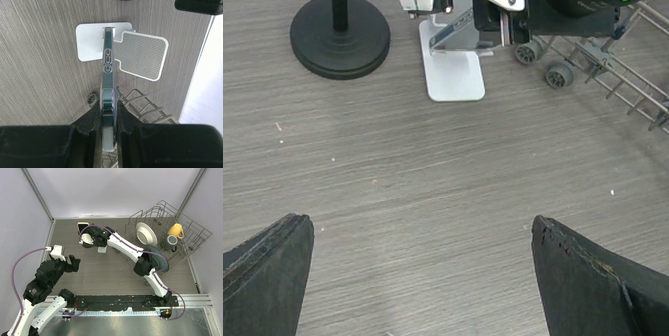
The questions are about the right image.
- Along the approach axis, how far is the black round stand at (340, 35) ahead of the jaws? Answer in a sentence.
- The remaining forward travel before the fingers are even with the black round stand at (340, 35) is 34 centimeters.
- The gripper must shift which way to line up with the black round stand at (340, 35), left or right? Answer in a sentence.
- With respect to the fingers, the black round stand at (340, 35) is located on the left.
